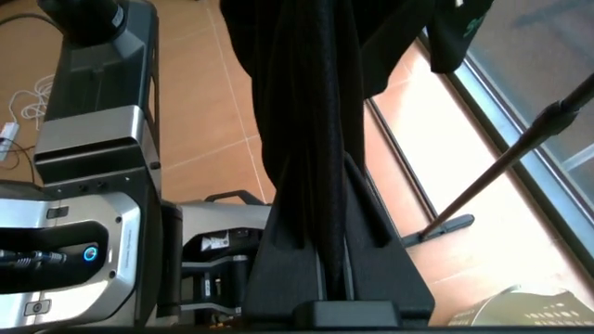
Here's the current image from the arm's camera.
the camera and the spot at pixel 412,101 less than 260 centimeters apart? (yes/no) Yes.
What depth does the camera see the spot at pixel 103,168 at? Approx. 38.8 centimeters.
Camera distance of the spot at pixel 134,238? Approx. 34.7 centimeters.
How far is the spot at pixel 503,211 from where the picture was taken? Approx. 109.3 centimeters.
